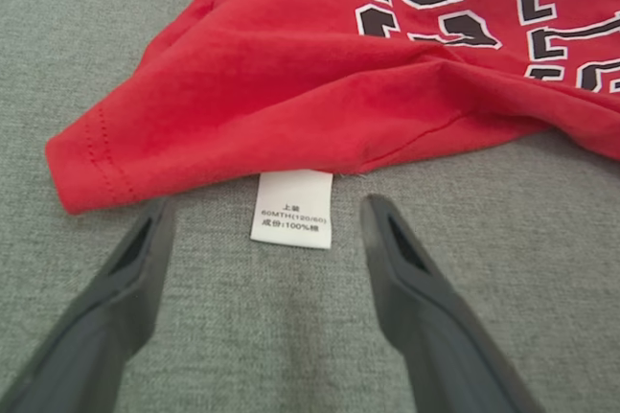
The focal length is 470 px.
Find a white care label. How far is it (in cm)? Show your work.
Location: (295, 209)
Endpoints: (256, 203), (330, 211)
Size in the image = √((330 - 256)² + (211 - 203)²) = 74 px
Real size ≈ 2.4 cm
Distance from the camera = focal length · real size / size in the image = 470 · 2.4 / 74 = 15.2 cm
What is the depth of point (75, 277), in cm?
12.6
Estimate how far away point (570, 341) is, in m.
0.14
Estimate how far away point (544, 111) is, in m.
0.18
